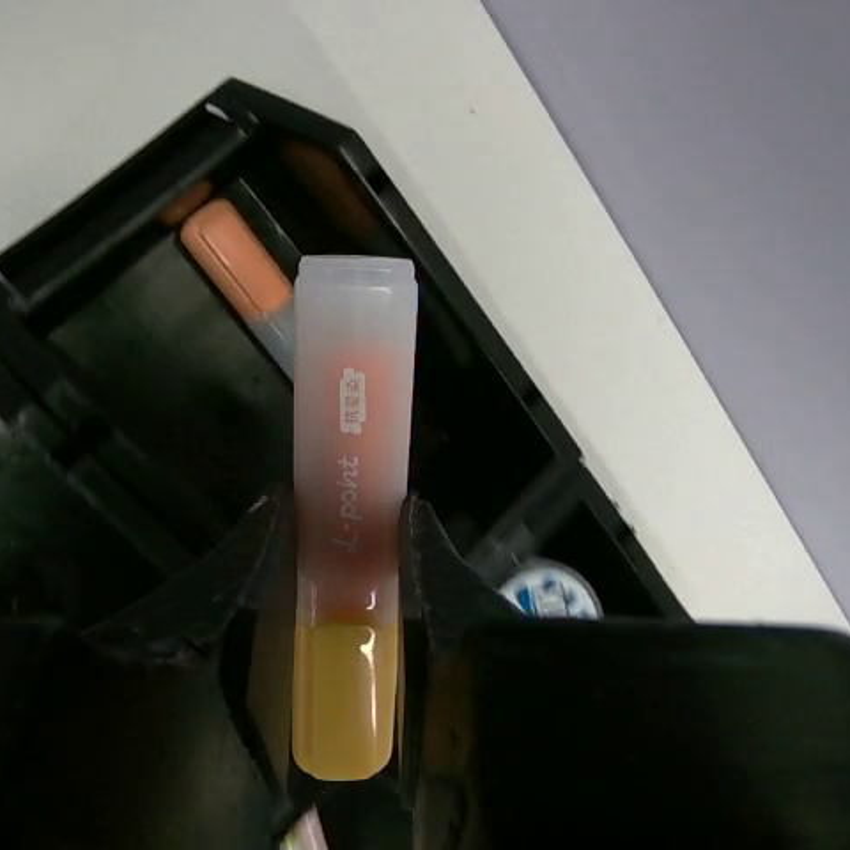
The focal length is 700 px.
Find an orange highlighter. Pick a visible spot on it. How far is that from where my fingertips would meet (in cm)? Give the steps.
Where the fingertips would meet: at (350, 509), depth ~ 14.9 cm
Orange highlighter: at (353, 408), depth ~ 13.9 cm
Forward = object depth - fingertip depth = 13.9 - 14.9 = -1.0 cm
Right of the fingertips ~ 0.1 cm
Down from the fingertips ~ -2.1 cm
Total distance = sqrt(forward**2 + right**2 + down**2) = sqrt((-1.0)**2 + 0.1**2 + (-2.1)**2) = 2.3 cm
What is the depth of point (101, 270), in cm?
23.1
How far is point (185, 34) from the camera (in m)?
0.264
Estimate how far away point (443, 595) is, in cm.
8.9
